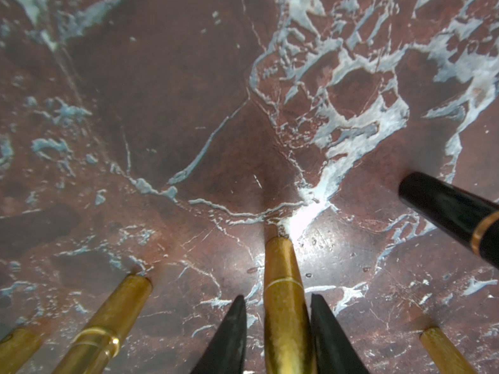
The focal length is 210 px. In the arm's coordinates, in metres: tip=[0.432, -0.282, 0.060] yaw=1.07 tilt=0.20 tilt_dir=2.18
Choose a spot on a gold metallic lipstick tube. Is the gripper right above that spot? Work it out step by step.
Gold metallic lipstick tube: at (284, 323)
Going straight down, the gripper lands at: (278, 303)
Offset right in the image ≈ 0.001 m
Offset up in the image ≈ 0.006 m, ignoring height (the point only appears below the landing spot because of the viewpoint)
Image right, in the arm's axes = (cos(yaw), sin(yaw)) = (cos(1.07), sin(1.07)) = (0.480, 0.877)
Image up, in the arm's axes = (-sin(yaw), cos(yaw)) = (-0.877, 0.480)
Move = offset right · image right + offset up · image up = 0.001 · (0.480, 0.877) + 0.006 · (-0.877, 0.480) = (-0.005, 0.004) m
New position = tip + move = (0.432, -0.282) + (-0.005, 0.004) = (0.427, -0.278) m
Length of the move = √((-0.005)² + 0.004²) = 0.006 m
Lined up (within 0.02 m)? 0.006 < 0.02, so yes
